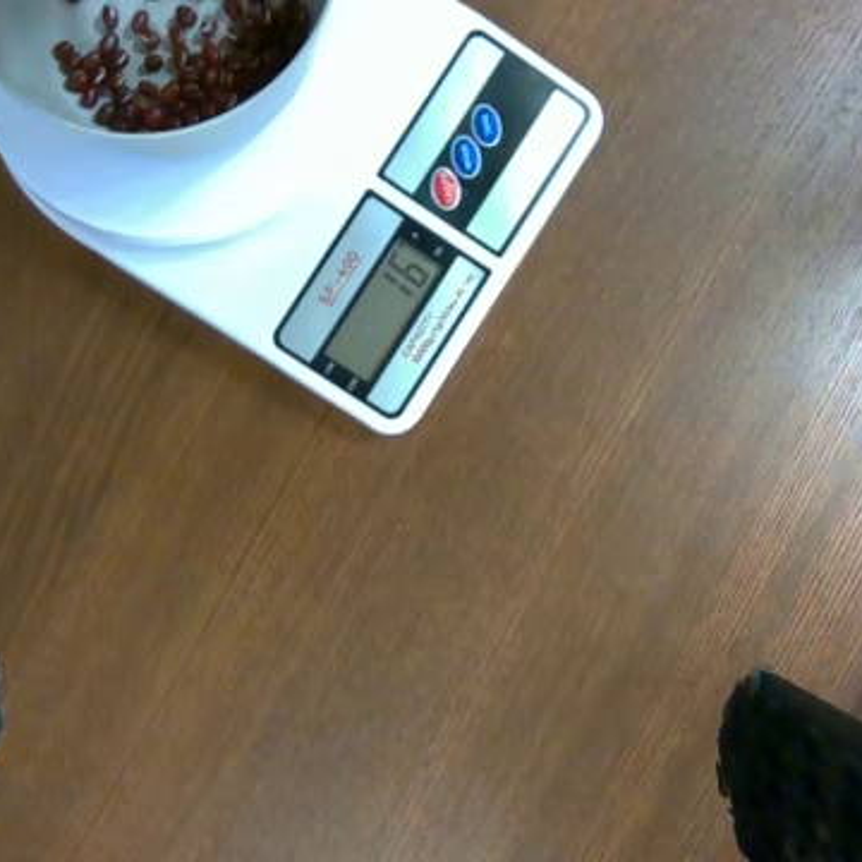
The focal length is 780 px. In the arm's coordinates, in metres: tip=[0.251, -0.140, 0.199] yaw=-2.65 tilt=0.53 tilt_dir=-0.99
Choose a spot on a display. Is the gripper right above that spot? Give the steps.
Display: pixel (405, 276)
Spot straight below the gripper: (397, 556)
Offset right in the picture ≈ 0.003 m
Offset up in the picture ≈ 0.106 m
Picture right, in the arm's axes = (cos(yaw), sin(yaw)) = (cos(-2.65), sin(-2.65)) = (-0.882, -0.472)
Picture up, in the arm's axes = (-sin(yaw), cos(yaw)) = (0.472, -0.882)
Move = offset right * picture right + offset up * picture up = 0.003 * (-0.882, -0.472) + 0.106 * (0.472, -0.882) = (0.047, -0.095) m
Target = tip + move = (0.251, -0.140) + (0.047, -0.095) = (0.298, -0.235) m
Length of the move = sqrt(0.047^2 + (-0.095)^2) = 0.106 m
Lined up (within 0.02 m)? 0.106 >= 0.02, so no
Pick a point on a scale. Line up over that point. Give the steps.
Scale: pixel (336, 235)
Spot straight below the gripper: (397, 556)
Offset right in the picture ≈ -0.023 m
Offset up in the picture ≈ 0.120 m
Picture right, in the arm's axes = (cos(yaw), sin(yaw)) = (cos(-2.65), sin(-2.65)) = (-0.882, -0.472)
Picture up, in the arm's axes = (-sin(yaw), cos(yaw)) = (0.472, -0.882)
Move = offset right * picture right + offset up * picture up = -0.023 * (-0.882, -0.472) + 0.120 * (0.472, -0.882) = (0.077, -0.095) m
Target = tip + move = (0.251, -0.140) + (0.077, -0.095) = (0.328, -0.235) m
Length of the move = sqrt(0.077^2 + (-0.095)^2) = 0.122 m
Lined up before the move (within 0.02 m)? 0.122 >= 0.02, so no
